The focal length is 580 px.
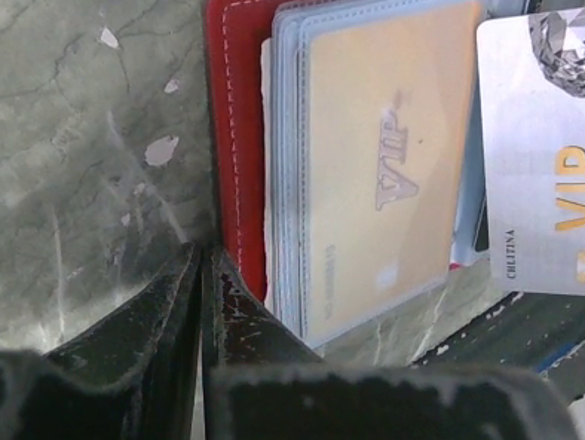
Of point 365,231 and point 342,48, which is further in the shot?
point 365,231

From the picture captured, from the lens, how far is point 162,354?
0.262 ft

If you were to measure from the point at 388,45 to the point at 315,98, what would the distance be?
0.073 ft

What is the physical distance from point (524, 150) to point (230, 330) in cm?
11.0

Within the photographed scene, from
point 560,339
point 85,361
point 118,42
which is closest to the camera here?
point 85,361

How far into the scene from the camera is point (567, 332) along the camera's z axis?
28.8cm

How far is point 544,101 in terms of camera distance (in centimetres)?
15.6

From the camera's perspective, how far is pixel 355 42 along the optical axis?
0.131 metres

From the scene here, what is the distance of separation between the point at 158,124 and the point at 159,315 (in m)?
0.051

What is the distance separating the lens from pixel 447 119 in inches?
6.30

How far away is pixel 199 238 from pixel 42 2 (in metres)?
0.069

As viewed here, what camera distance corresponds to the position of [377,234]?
164 mm

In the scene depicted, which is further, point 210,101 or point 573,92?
point 573,92

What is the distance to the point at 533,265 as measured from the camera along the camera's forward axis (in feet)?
0.587

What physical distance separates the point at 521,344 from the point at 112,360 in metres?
0.234

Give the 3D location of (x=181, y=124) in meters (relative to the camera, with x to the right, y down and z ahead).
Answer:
(-0.026, -0.022, 0.131)

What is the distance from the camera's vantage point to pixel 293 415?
33mm

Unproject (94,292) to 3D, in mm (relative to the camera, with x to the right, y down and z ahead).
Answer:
(-49, 18, 140)

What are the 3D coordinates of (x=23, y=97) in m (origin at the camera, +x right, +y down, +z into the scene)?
(-0.054, -0.024, 0.109)

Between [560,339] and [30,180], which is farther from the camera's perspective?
[560,339]

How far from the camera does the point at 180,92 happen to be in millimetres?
127

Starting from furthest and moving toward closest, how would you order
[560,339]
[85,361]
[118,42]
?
[560,339]
[118,42]
[85,361]

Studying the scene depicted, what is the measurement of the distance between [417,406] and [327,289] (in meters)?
0.129
